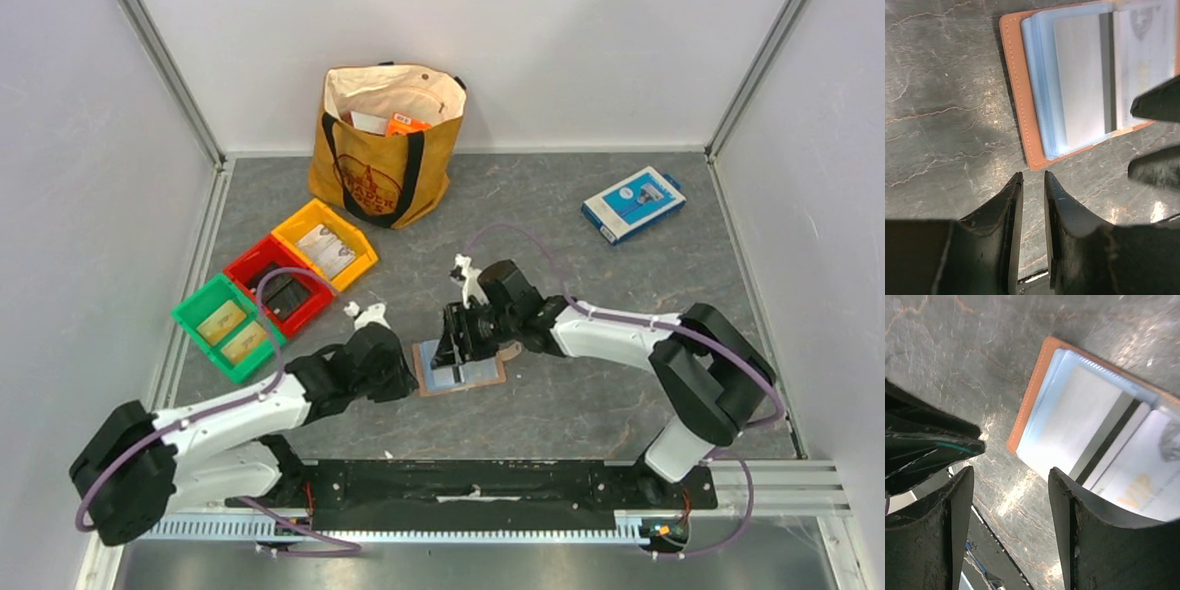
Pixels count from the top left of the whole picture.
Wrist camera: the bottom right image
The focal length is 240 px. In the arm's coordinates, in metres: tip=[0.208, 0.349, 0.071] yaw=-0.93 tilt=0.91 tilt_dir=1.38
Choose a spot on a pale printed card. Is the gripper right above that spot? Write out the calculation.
Pale printed card: pixel (1162, 480)
Spot straight below the gripper: (1052, 453)
Error right in the picture ≈ 0.074 m
Error up in the picture ≈ -0.003 m
Picture right, in the arm's axes = (cos(yaw), sin(yaw)) = (cos(-0.93), sin(-0.93)) = (0.598, -0.802)
Picture up, in the arm's axes = (-sin(yaw), cos(yaw)) = (0.802, 0.598)
Move = error right × picture right + error up × picture up = 0.074 × (0.598, -0.802) + (-0.003) × (0.802, 0.598) = (0.042, -0.061) m
Goal = tip + move = (0.208, 0.349) + (0.042, -0.061) = (0.250, 0.288) m
Length of the move = √(0.042² + (-0.061)²) = 0.074 m
Lined up (within 0.02 m)? 0.074 ≥ 0.02, so no
